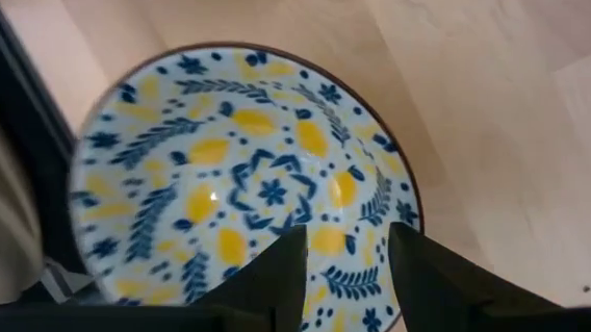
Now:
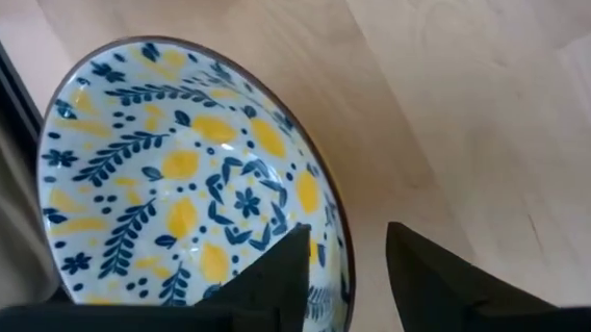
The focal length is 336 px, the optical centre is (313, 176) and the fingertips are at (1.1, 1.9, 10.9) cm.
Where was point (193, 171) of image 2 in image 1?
[219, 158]
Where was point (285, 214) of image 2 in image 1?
[311, 206]
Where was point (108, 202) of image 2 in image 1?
[135, 185]
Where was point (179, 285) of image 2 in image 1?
[198, 268]
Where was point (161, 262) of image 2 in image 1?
[180, 246]
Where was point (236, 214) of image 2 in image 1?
[259, 202]
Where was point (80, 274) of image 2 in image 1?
[108, 258]
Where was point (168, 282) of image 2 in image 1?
[187, 266]
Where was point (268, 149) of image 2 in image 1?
[307, 147]
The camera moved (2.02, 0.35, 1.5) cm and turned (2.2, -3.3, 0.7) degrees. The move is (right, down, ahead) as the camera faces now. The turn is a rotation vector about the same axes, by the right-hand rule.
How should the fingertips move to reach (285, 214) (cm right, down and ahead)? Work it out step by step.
In image 1: (311, 206)
Lens distortion: small
Without the rotation = (311, 206) rotated by (-2.2, 3.3, -0.7) degrees = (331, 219)
Parallax in x = 331 - 285 = 46 px
Pixels from centre = 331 - 313 = 18 px
Depth = (focal length * move right - pixels from centre * move ahead) / parallax = (336 * 2.02 - 18 * 1.5) / 46 = (678.72 - 27) / 46 = 651.72 / 46 = 14.2 cm
Right of the camera = (x - centre x) * depth / focal length = (285 - 313) * 14.2 / 336 = -1.2 cm
Down from the camera = (y - centre y) * depth / focal length = (214 - 176) * 14.2 / 336 = 1.6 cm
Offset = (right, down, depth) - fingertips = (-1.2, 1.6, 14.2) - (1.1, 1.9, 10.9) = (-2.3, -0.3, 3.3) cm
Between the fingers? no
